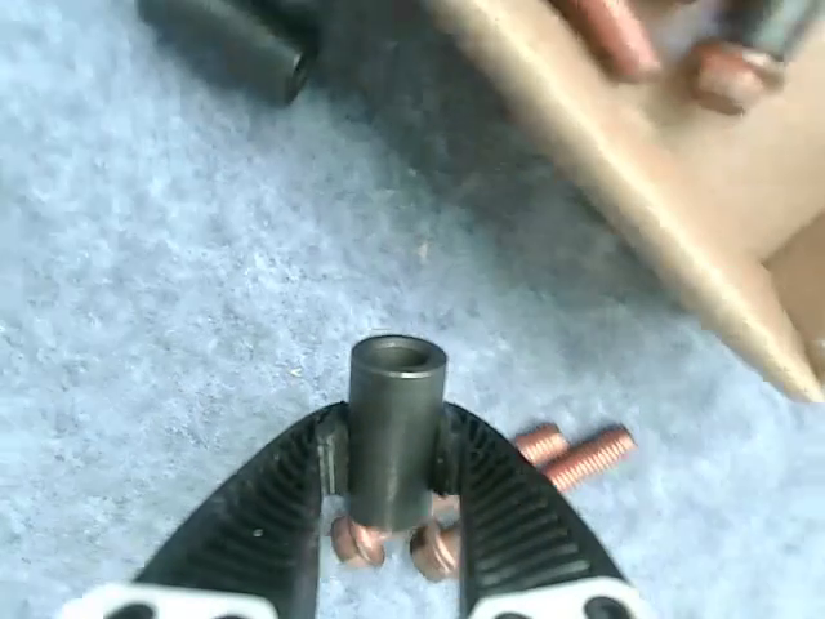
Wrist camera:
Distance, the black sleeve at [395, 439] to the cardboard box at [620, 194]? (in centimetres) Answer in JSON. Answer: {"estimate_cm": 6}
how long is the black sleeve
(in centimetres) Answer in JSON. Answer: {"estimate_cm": 4}
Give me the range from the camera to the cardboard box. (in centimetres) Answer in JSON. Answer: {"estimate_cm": 9}
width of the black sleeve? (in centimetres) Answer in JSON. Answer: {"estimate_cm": 2}
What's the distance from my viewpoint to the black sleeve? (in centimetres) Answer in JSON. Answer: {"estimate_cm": 11}
